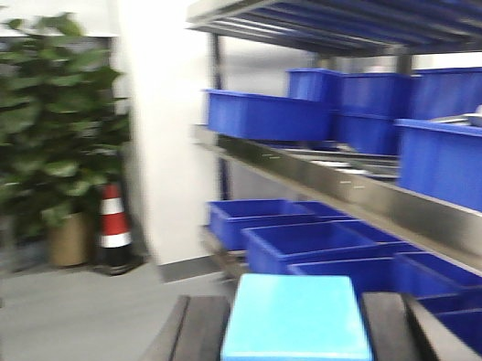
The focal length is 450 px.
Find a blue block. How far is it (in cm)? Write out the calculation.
Pixel: (297, 355)
Opposite edges: (221, 356), (371, 356)
Size in pixels = 371 - 221 = 150 px
Actual size ≈ 3.0 cm
Depth = focal length × actual size / size in pixels = 450 × 3.0 / 150 = 9.0 cm
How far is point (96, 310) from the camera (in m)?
2.306
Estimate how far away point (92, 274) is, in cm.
268.9
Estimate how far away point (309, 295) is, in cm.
10.9
